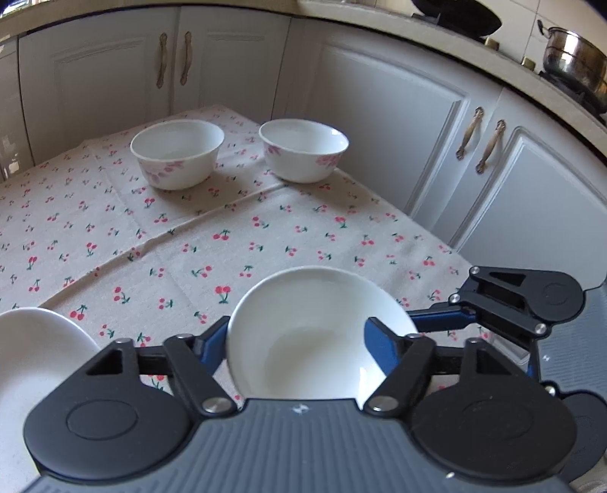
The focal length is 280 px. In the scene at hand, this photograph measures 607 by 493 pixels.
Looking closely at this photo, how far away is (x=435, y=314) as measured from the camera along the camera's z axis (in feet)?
0.526

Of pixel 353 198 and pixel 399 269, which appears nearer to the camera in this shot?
pixel 399 269

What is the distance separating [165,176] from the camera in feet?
0.860

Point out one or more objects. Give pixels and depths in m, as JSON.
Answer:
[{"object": "bowl", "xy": [315, 334], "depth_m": 0.183}]

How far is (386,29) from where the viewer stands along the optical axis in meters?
0.479

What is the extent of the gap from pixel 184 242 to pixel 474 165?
0.629 m

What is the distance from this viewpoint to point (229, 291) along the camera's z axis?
0.221m

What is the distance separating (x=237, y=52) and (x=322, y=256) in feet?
2.295

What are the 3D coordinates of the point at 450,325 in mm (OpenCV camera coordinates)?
(95, 45, 158)

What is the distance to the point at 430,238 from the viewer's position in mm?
322

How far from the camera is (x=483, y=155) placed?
50.8 centimetres

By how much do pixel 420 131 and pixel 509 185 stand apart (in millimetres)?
258

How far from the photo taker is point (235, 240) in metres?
0.261

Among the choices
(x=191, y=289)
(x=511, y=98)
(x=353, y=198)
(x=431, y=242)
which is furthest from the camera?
(x=511, y=98)

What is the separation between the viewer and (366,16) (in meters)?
0.485

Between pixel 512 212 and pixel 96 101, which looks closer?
pixel 96 101

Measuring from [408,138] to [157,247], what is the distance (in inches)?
25.52

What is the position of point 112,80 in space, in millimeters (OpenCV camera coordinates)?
(-421, -390, 438)
